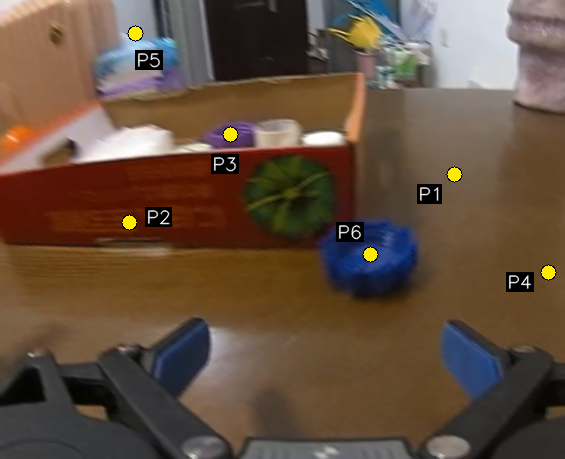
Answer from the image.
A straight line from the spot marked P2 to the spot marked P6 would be seventeen centimetres long.
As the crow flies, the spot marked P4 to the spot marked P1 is fifteen centimetres.
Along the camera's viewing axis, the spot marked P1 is thirty-five centimetres out.
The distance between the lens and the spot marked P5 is two hundred eighty-seven centimetres.
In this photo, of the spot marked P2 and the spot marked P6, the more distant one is the spot marked P2.
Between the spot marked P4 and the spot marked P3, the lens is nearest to the spot marked P4.
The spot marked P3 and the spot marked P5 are three hundred three centimetres apart.
